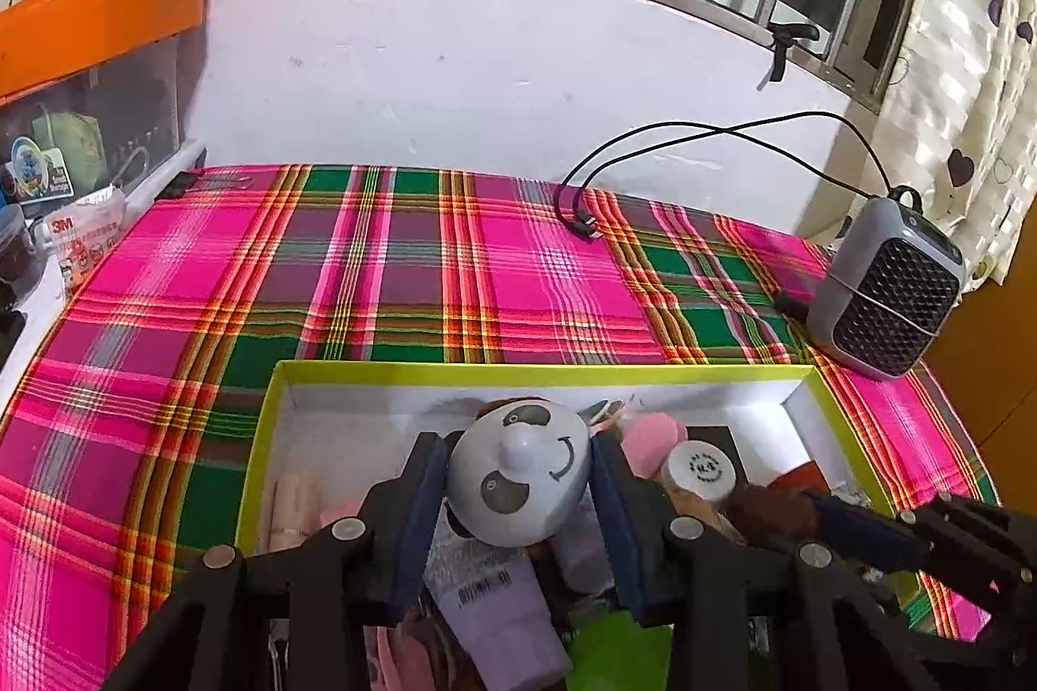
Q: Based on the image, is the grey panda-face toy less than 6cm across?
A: yes
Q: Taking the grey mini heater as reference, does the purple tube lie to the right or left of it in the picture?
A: left
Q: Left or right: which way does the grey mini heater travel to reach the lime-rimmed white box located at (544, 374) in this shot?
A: left
